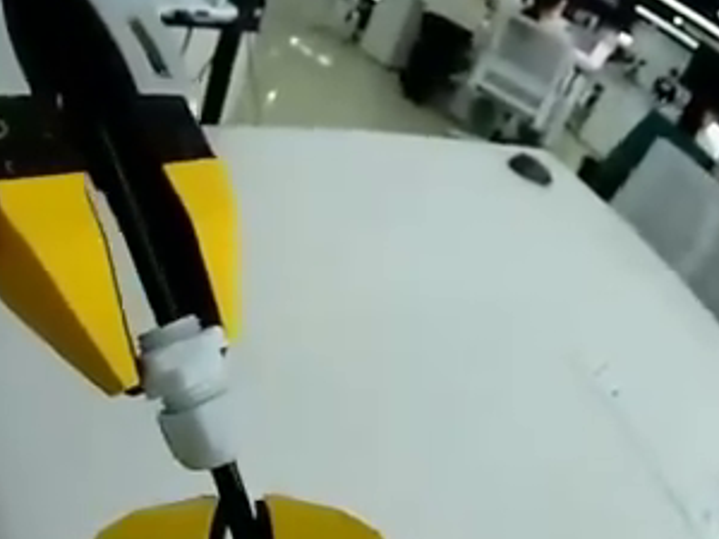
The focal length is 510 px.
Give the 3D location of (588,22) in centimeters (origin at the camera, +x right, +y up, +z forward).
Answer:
(175.3, 167.5, 307.4)

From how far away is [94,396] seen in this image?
0.276 m

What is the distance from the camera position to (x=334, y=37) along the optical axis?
424.3 cm

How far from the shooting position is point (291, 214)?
1.687 ft

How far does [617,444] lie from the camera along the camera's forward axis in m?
0.458

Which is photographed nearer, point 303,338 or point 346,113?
point 303,338

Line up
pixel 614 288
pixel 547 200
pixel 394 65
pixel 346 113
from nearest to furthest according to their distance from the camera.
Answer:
1. pixel 614 288
2. pixel 547 200
3. pixel 346 113
4. pixel 394 65

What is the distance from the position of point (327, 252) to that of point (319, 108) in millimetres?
2505

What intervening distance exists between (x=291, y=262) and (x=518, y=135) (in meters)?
3.040

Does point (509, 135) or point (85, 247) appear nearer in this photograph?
point (85, 247)

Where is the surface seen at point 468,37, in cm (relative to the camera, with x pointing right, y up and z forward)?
(83.2, 156.1, 321.2)

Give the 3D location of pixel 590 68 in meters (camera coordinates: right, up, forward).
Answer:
(1.752, 1.373, 3.197)

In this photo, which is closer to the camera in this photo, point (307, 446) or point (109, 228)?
point (307, 446)

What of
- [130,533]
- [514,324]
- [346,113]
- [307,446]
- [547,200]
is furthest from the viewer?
[346,113]

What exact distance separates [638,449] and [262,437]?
1.352ft

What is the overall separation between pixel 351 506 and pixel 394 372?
129 millimetres

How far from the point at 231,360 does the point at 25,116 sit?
280mm

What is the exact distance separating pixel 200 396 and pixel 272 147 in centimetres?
54.8

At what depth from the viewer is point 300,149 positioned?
635mm

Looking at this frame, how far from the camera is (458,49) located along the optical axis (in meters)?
3.338

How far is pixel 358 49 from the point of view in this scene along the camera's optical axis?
4.149 m

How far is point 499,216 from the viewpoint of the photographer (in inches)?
28.83

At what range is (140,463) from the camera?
0.260 metres
